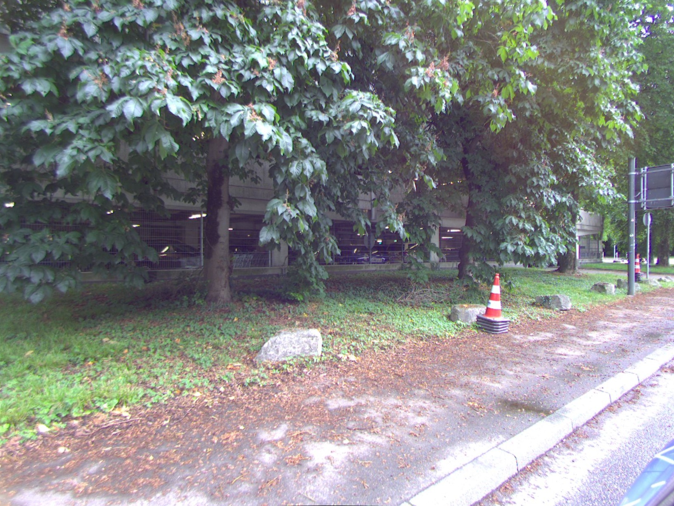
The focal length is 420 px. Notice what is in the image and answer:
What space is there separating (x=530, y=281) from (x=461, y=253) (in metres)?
3.58

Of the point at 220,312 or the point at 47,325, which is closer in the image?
the point at 47,325

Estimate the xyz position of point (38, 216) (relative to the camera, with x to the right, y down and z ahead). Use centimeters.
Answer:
(-324, -38, 449)

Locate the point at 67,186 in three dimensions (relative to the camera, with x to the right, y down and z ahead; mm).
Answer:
(-6171, -1471, 9490)

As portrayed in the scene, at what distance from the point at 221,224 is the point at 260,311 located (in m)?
1.56

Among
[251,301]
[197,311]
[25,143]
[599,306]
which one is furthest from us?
[599,306]

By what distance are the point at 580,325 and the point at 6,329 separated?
29.0 ft

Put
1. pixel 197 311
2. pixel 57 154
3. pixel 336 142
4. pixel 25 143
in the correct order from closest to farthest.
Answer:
pixel 57 154 < pixel 336 142 < pixel 25 143 < pixel 197 311

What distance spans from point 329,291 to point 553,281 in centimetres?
952

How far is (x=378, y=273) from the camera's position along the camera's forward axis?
14318mm

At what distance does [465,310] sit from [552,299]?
11.7 feet

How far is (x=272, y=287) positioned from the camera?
9316mm

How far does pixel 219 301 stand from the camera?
22.6 ft

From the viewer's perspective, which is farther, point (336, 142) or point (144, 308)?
point (144, 308)

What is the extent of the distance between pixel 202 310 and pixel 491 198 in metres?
6.21

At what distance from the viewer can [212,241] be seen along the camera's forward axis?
7.04m

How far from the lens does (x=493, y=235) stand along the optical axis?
8.91 m

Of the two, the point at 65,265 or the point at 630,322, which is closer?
the point at 65,265

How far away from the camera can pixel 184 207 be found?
1119 centimetres

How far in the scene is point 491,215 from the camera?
29.0 ft

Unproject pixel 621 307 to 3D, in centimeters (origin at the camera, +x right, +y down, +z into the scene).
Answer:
(690, 126, 1022)

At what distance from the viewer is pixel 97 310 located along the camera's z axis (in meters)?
5.92

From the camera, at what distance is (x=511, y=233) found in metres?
8.37
